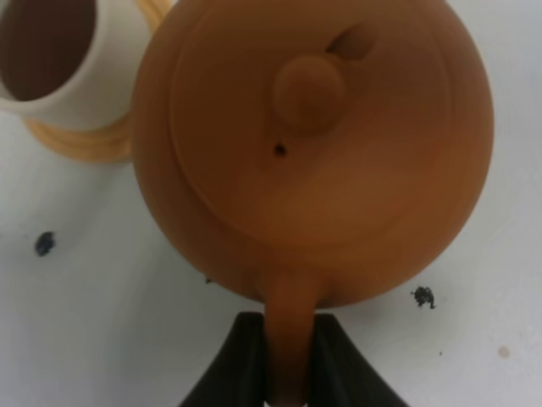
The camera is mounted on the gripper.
Of the spot at (14, 104) and the spot at (83, 283), which sits deeper in the scene?

the spot at (83, 283)

Depth of the spot at (62, 213) from the viewer? (in mm)

199 millimeters

Work out how far the spot at (103, 116) is from the camera's viewpoint. (in mm)

186 millimeters

What's the camera depth reading for the spot at (518, 387)? (in mm)

162 millimeters

What is the distance between the camera and the spot at (408, 297)? (in mm)

171 millimeters

camera to the spot at (194, 317) distance pls
(in mm)

185 millimeters

